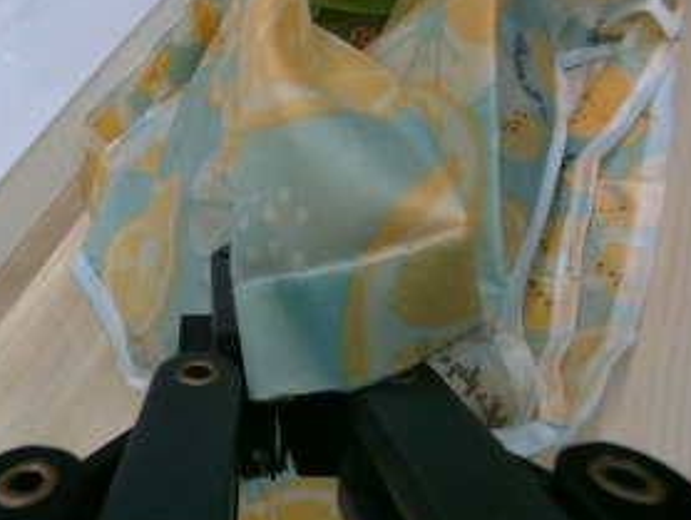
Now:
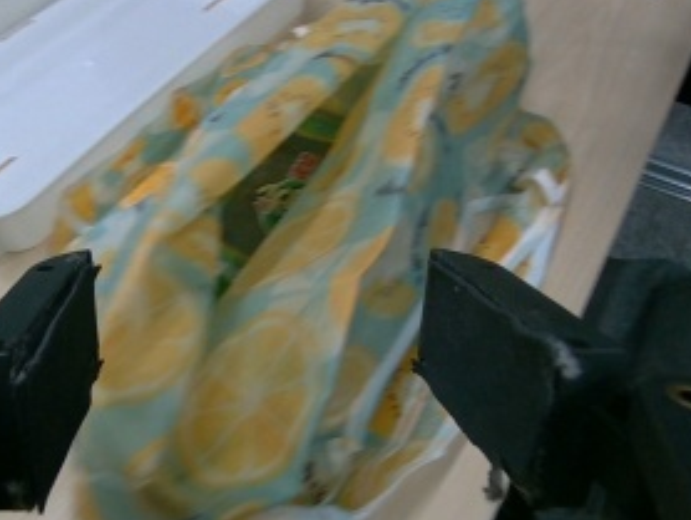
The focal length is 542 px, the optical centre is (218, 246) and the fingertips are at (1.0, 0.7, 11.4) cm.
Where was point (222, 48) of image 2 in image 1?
[169, 7]
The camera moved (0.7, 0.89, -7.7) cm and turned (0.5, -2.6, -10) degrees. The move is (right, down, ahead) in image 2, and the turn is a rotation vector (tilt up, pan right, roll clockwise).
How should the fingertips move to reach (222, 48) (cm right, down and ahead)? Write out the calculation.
In image 1: (169, 7)
Lens distortion: small
Corrected for the turn = (169, 7) rotated by (-0.5, 2.6, 10) degrees = (235, 10)
Disparity in y = 10 - 48 = -38 px
Pixels from centre = 10 - 246 = -236 px
Depth = (focal length * move down - pixels from centre * move ahead) / disparity = (542 * 0.89 - (-236) * (-7.7)) / (-38) = (482.38 - 1817.2) / (-38) = -1334.82 / (-38) = 35.1 cm
Right of the camera = (x - centre x) * depth / focal length = (222 - 218) * 35.1 / 542 = 0.3 cm
Down from the camera = (y - centre y) * depth / focal length = (48 - 246) * 35.1 / 542 = -12.8 cm
Offset = (right, down, depth) - fingertips = (0.3, -12.8, 35.1) - (1.0, 0.7, 11.4) = (-0.7, -13.5, 23.7) cm
Would the fingertips close on that exact spot? no
